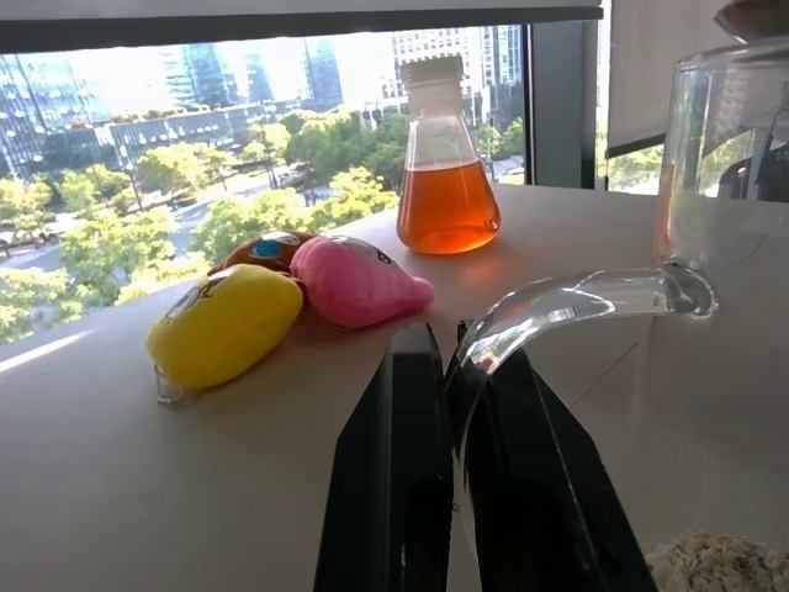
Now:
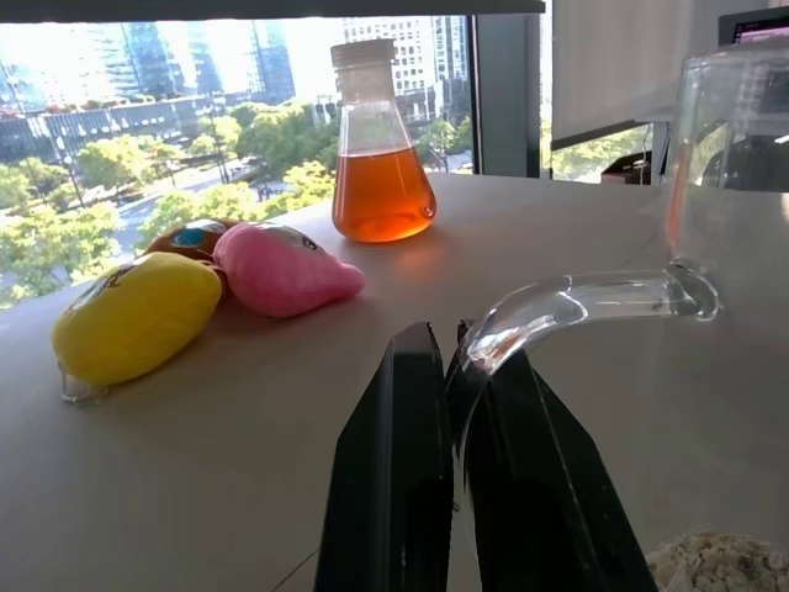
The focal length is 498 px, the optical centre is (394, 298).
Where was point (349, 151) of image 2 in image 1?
[416, 165]
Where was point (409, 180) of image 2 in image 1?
[475, 194]
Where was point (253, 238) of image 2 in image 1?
[332, 252]
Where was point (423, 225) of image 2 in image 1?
[487, 238]
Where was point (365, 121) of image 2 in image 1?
[433, 136]
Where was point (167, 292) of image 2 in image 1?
[254, 303]
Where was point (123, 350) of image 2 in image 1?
[214, 357]
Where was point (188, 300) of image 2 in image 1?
[272, 311]
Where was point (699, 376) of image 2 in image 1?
out of view
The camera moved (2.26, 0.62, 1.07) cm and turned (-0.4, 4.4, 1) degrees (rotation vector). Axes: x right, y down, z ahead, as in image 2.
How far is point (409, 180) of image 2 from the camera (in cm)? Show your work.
In image 1: (475, 194)
Lens distortion: small
Without the rotation = (475, 194) rotated by (0.4, -4.4, -1) degrees = (434, 190)
Shift in x = 434 - 409 = 25 px
Pixels from centre = 434 - 394 = 40 px
Depth = (focal length * move right - pixels from centre * move ahead) / shift = (498 * 2.26 - 40 * 1.07) / 25 = (1125.48 - 42.8) / 25 = 1082.68 / 25 = 43.3 cm
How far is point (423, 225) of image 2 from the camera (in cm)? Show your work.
In image 1: (487, 238)
Lens distortion: small
Without the rotation = (487, 238) rotated by (0.4, -4.4, -1) degrees = (447, 234)
Shift in x = 447 - 423 = 24 px
Pixels from centre = 447 - 394 = 53 px
Depth = (focal length * move right - pixels from centre * move ahead) / shift = (498 * 2.26 - 53 * 1.07) / 24 = (1125.48 - 56.71) / 24 = 1068.77 / 24 = 44.5 cm
